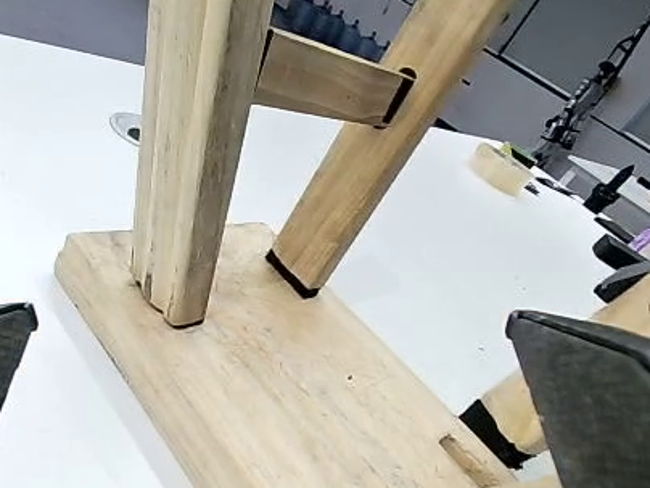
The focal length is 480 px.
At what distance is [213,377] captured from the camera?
196mm

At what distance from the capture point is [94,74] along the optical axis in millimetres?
437

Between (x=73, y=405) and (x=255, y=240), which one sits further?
(x=255, y=240)

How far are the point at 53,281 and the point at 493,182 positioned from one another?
884 millimetres

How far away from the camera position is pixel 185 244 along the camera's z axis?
0.194 m

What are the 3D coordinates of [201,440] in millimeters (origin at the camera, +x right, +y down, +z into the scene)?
(-47, 75, 176)

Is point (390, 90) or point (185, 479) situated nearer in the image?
point (185, 479)

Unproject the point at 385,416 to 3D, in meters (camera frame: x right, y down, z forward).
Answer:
(0.029, 0.084, 0.232)

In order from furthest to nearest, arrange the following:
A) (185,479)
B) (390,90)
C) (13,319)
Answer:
1. (390,90)
2. (185,479)
3. (13,319)

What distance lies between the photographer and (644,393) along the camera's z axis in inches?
2.48

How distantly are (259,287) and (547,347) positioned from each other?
0.649 ft

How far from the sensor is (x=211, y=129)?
0.572 ft

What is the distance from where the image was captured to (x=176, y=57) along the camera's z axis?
173 mm

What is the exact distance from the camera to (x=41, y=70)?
0.393 meters

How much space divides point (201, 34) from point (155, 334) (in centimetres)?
11.6

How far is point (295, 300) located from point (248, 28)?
0.152 m

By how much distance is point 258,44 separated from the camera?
17.0 centimetres

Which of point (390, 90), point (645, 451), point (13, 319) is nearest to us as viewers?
point (645, 451)

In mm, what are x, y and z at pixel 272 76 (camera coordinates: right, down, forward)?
(-20, -63, 193)

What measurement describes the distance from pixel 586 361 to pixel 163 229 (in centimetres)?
16.4

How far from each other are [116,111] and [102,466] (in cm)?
31.9

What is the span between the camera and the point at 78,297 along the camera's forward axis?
21.4 cm

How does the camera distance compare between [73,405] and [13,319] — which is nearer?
[13,319]
